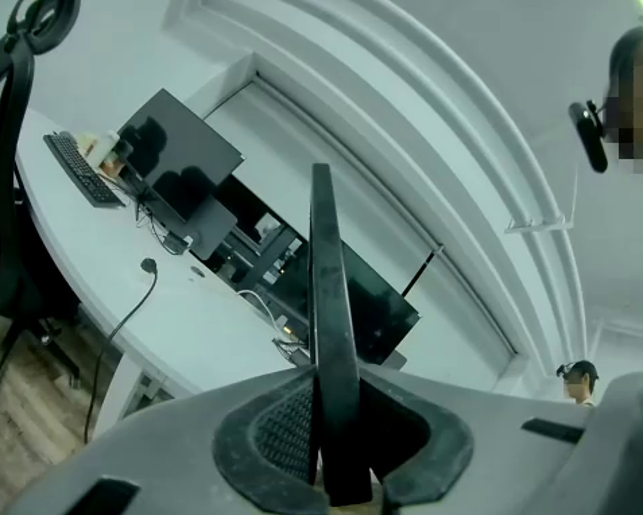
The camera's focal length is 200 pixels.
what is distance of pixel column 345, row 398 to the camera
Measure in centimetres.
7.9 cm.

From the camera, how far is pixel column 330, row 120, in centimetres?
106.7 cm.

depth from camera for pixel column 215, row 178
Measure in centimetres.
72.4 cm.

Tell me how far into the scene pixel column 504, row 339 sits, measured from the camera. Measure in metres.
1.491 m.

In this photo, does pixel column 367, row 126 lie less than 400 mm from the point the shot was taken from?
Nope.

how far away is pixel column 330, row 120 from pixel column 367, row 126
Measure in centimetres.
21.7 cm.

